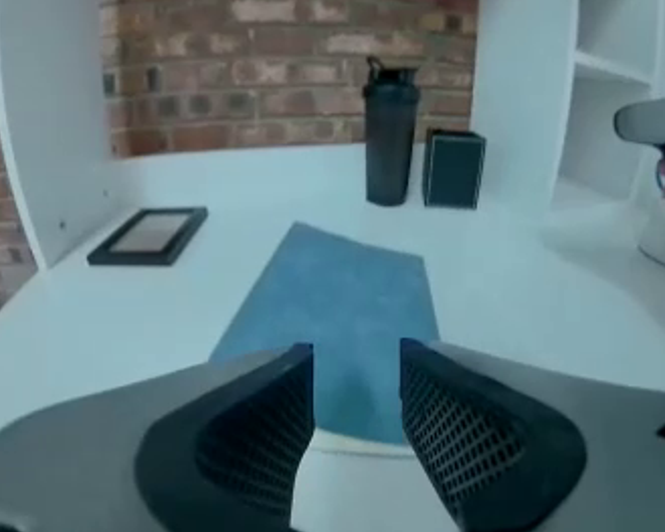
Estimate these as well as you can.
### Which is further off, the spot at x=473, y=160 or the spot at x=506, y=381?
the spot at x=473, y=160

### Which is further off, the spot at x=603, y=83 or the spot at x=546, y=393?
the spot at x=603, y=83

### Which is further off, the spot at x=366, y=312 or the brick wall located at x=279, y=39?
the brick wall located at x=279, y=39

### Which is further off, the spot at x=223, y=75 or the spot at x=96, y=306?
the spot at x=223, y=75

### Please determine how far apart the spot at x=366, y=312 and the spot at x=546, y=393 are. I need it in cm. A rough figure will do.
about 21cm

### Determine the distance from the spot at x=603, y=83 to the brick wall located at x=279, y=39. I need it in cm. A rough figure will do.
about 66cm

